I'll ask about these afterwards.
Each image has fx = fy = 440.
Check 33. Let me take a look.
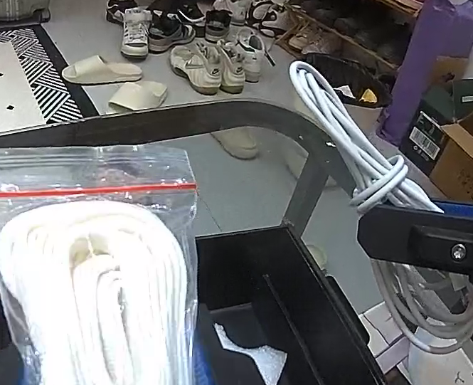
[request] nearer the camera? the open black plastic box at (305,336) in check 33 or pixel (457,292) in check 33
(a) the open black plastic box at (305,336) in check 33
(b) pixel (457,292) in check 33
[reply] (b) pixel (457,292) in check 33
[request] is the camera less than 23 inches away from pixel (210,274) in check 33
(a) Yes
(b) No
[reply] (a) Yes
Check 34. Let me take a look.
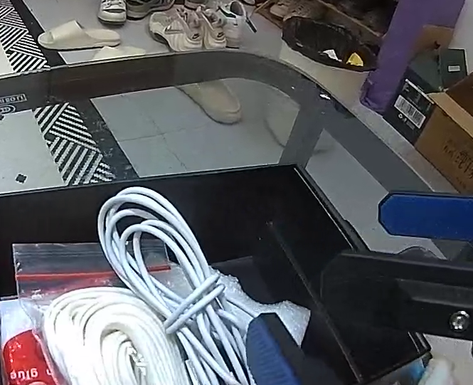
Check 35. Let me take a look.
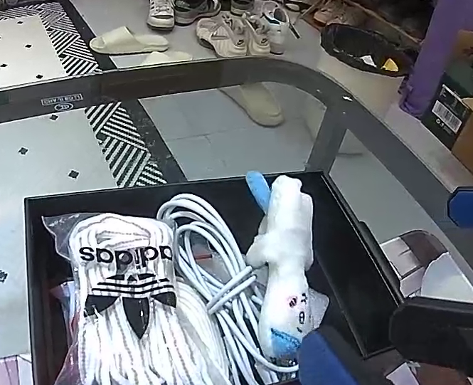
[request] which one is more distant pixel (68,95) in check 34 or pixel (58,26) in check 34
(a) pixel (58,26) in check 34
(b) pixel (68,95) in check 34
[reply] (a) pixel (58,26) in check 34
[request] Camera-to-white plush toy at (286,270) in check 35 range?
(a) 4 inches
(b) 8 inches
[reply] (b) 8 inches
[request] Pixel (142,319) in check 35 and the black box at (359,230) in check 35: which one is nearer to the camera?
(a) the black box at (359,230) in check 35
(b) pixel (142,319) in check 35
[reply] (b) pixel (142,319) in check 35
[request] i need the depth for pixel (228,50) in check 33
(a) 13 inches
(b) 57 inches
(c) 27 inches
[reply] (b) 57 inches
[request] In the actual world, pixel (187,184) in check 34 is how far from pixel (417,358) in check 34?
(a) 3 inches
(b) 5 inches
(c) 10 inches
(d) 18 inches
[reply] (b) 5 inches
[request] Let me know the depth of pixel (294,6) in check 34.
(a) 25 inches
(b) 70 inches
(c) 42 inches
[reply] (b) 70 inches
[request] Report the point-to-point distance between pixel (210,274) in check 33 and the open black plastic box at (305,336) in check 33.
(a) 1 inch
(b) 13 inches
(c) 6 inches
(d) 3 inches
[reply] (d) 3 inches
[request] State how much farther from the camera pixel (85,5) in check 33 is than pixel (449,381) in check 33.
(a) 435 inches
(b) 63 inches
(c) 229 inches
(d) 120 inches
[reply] (b) 63 inches
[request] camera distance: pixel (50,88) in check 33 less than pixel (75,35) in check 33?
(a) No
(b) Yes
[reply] (b) Yes
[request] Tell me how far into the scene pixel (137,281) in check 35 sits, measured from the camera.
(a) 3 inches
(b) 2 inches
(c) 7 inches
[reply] (c) 7 inches
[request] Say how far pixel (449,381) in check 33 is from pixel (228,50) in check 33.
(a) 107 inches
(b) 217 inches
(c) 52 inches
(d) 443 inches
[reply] (c) 52 inches
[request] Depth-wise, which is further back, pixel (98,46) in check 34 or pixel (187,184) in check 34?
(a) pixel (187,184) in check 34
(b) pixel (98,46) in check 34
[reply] (b) pixel (98,46) in check 34
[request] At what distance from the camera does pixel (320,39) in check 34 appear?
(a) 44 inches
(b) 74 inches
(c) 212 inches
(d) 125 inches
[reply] (a) 44 inches
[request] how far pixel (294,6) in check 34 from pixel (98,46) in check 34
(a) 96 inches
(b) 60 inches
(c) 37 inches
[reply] (c) 37 inches
